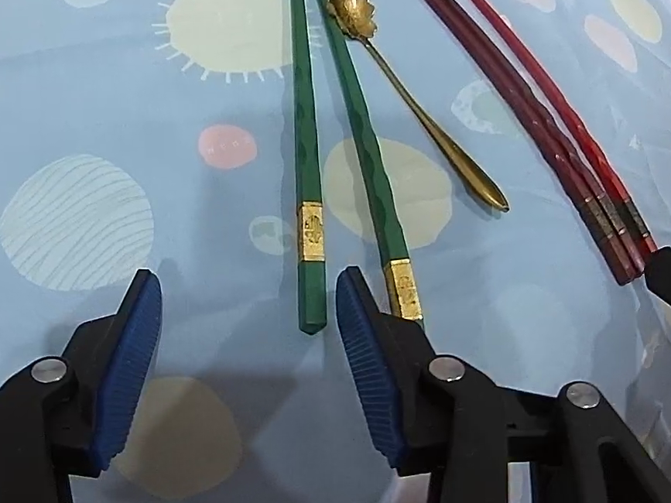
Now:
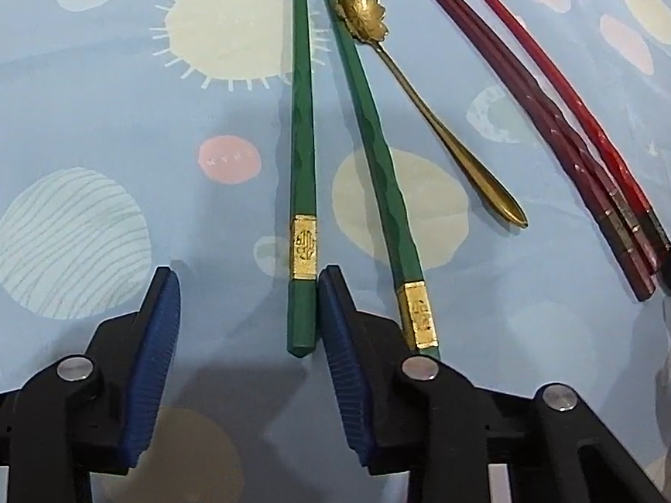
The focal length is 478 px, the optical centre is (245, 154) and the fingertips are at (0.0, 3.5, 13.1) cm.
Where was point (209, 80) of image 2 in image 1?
[207, 73]
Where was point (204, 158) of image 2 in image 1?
[204, 145]
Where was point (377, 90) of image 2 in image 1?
[366, 83]
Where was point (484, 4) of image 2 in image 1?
[471, 3]
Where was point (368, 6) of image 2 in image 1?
[357, 4]
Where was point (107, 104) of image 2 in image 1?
[111, 95]
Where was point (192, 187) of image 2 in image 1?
[192, 173]
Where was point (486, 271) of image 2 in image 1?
[468, 252]
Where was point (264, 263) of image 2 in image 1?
[259, 241]
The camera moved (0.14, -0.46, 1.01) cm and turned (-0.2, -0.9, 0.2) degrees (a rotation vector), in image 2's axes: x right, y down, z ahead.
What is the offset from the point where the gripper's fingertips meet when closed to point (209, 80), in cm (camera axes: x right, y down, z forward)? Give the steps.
Same point in image 1: (207, 73)
Lens distortion: small
With the camera's turn undone = (207, 73) rotated by (0.2, 0.9, -0.2) degrees = (214, 71)
Disparity in y = 71 - 80 = -9 px, too small to triangulate
Estimated depth ~ 16.9 cm
Right of the camera = (x - centre x) * depth / focal length = (209 - 245) * 16.9 / 478 = -1.3 cm
Down from the camera = (y - centre y) * depth / focal length = (80 - 154) * 16.9 / 478 = -2.6 cm
Offset = (right, down, depth) - fingertips = (-1.3, -2.6, 16.9) - (0.0, 3.5, 13.1) = (-1.3, -6.1, 3.8) cm
Between the fingers? no
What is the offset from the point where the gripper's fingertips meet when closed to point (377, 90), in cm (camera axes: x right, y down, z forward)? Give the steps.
Same point in image 1: (366, 83)
Lens distortion: small
With the camera's turn undone = (366, 83) rotated by (0.2, 0.9, -0.2) degrees = (374, 81)
Disparity in y = 81 - 90 = -9 px, too small to triangulate
Estimated depth ~ 17.4 cm
Right of the camera ~ 5.0 cm
Down from the camera ~ -2.4 cm
Offset = (right, down, depth) - fingertips = (5.0, -2.4, 17.4) - (0.0, 3.5, 13.1) = (5.0, -5.9, 4.3) cm
Between the fingers? no
